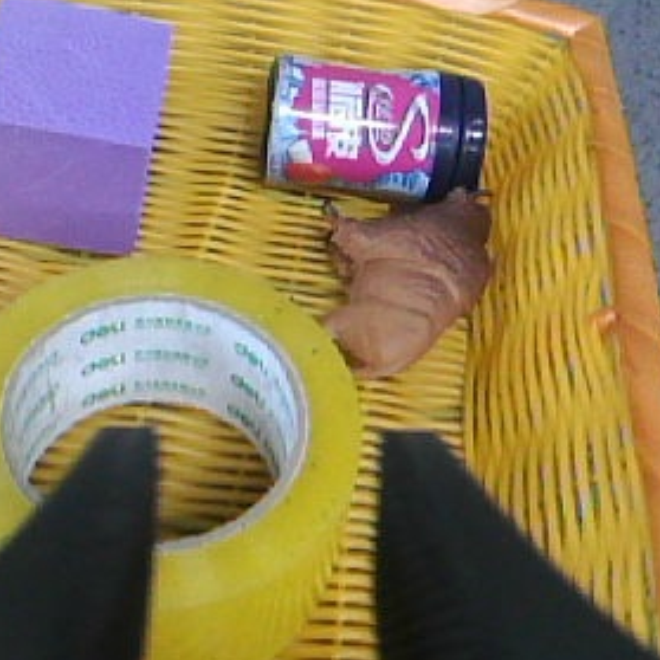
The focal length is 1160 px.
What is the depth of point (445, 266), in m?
0.39
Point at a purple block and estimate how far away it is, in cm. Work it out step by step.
Pixel: (67, 91)
Edge pixels: (38, 240), (81, 4)
Size in pixels = √((81 - 38)² + (240 - 4)²) = 240 px
Real size ≈ 8.2 cm
Distance = focal length · real size / size in pixels = 1160 · 8.2 / 240 = 39.6 cm
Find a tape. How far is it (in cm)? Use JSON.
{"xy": [128, 330], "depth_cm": 34.3}
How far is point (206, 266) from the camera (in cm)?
34.7
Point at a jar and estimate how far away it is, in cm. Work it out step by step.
Pixel: (382, 133)
Edge pixels: (267, 119), (486, 143)
Size in pixels = √((486 - 267)² + (143 - 119)²) = 220 px
Real size ≈ 7.9 cm
Distance = focal length · real size / size in pixels = 1160 · 7.9 / 220 = 41.7 cm
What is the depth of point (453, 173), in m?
0.42
